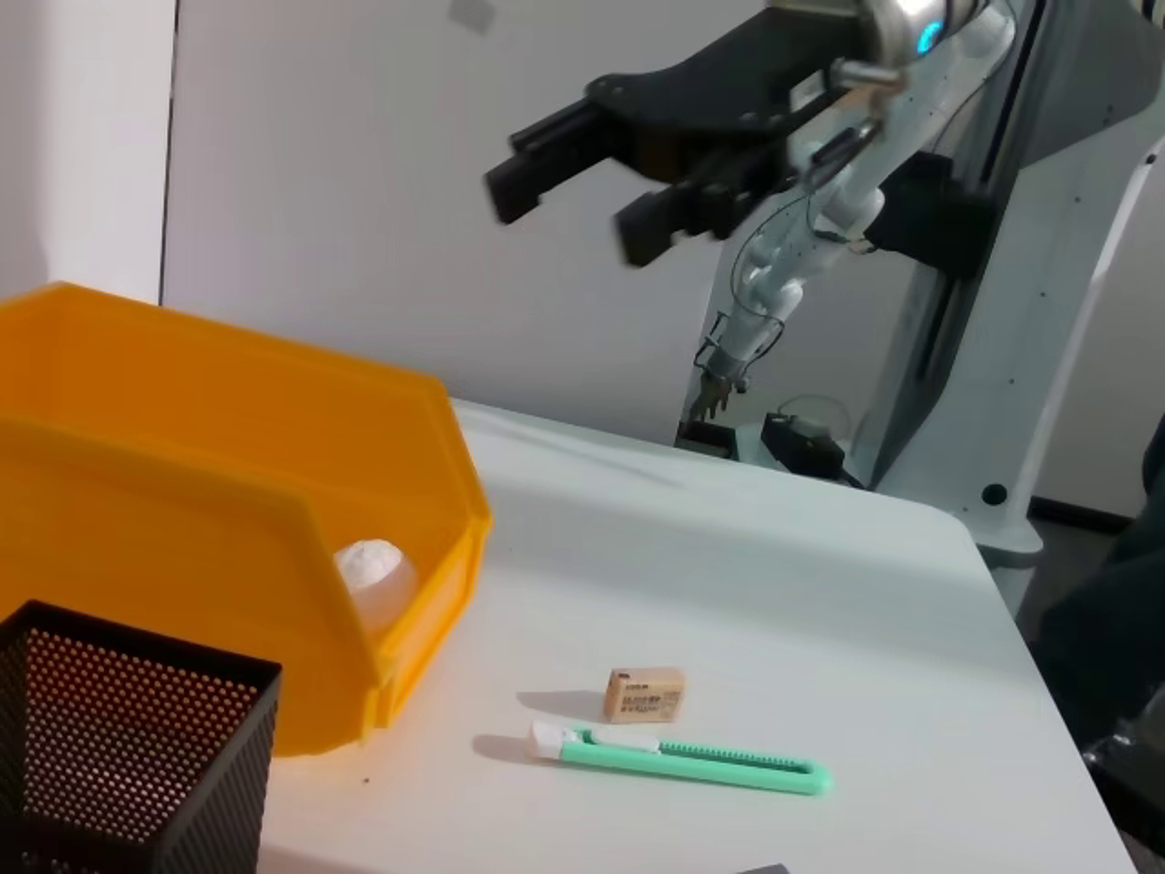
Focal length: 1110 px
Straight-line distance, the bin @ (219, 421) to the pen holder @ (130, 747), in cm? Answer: 22.3 cm
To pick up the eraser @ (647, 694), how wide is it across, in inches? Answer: 1.0 in
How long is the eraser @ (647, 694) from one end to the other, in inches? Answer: 1.4 in
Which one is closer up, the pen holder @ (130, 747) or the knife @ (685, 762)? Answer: the pen holder
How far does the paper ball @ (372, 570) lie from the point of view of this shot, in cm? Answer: 46.6 cm
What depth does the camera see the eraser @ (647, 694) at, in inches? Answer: 18.8 in
